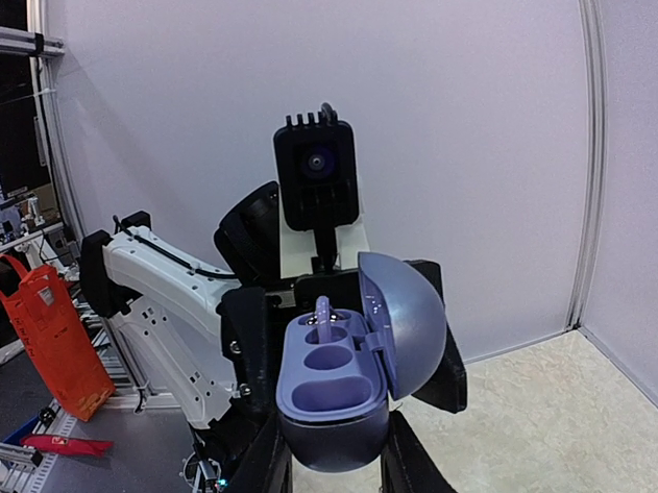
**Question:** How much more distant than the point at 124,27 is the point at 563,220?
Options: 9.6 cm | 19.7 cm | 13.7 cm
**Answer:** 19.7 cm

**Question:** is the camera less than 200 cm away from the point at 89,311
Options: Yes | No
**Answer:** Yes

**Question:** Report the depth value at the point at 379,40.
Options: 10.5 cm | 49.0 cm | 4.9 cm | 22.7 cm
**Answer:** 49.0 cm

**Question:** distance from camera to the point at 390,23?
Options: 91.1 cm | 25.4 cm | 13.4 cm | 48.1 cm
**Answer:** 48.1 cm

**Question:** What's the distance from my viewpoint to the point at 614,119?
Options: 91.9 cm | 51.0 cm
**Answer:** 51.0 cm

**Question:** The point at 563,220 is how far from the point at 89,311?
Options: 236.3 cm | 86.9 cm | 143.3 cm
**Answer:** 143.3 cm

